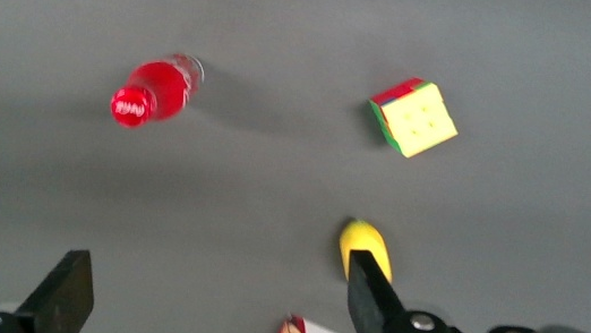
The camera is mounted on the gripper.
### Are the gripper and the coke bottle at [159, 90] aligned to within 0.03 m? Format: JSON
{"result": false}

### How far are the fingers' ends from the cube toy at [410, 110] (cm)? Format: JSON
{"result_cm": 32.9}

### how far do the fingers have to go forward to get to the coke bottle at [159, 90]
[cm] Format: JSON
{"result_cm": 17.5}

